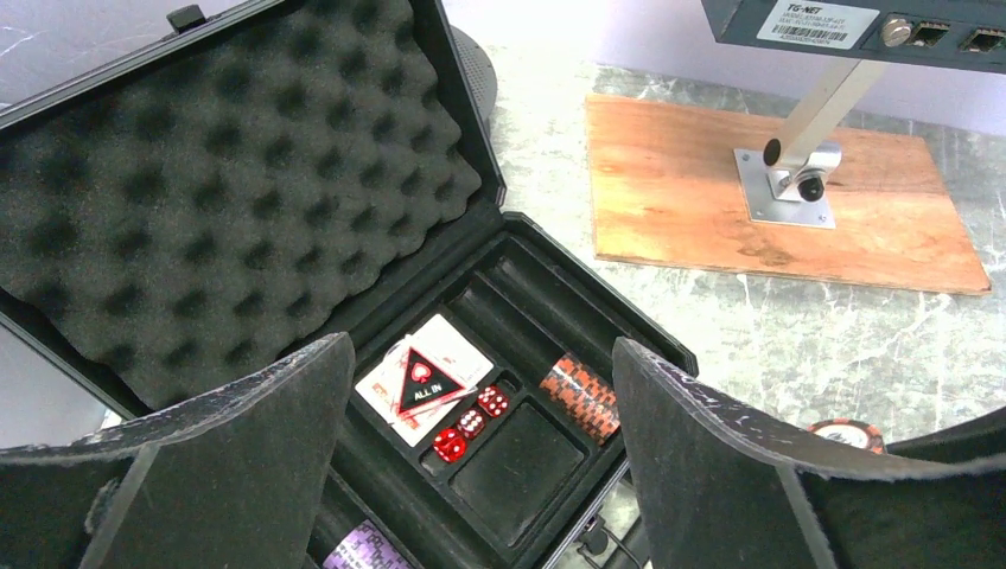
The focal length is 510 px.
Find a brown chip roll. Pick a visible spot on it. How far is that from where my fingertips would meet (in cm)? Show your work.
Where the fingertips would meet: at (480, 348), depth ~ 14.9 cm
Brown chip roll: at (581, 397), depth ~ 39.7 cm
Ahead = object depth - fingertip depth = 39.7 - 14.9 = 24.8 cm
Right of the fingertips ~ 6.8 cm
Down from the fingertips ~ 6.8 cm
Straight-line distance = sqrt(ahead**2 + right**2 + down**2) = sqrt(24.8**2 + 6.8**2 + 6.8**2) = 26.6 cm
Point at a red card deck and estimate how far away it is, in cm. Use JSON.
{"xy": [452, 346], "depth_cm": 42.2}
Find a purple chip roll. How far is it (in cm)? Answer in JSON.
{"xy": [369, 549], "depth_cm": 33.3}
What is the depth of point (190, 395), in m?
0.333
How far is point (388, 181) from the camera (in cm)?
39.4
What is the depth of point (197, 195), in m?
0.309
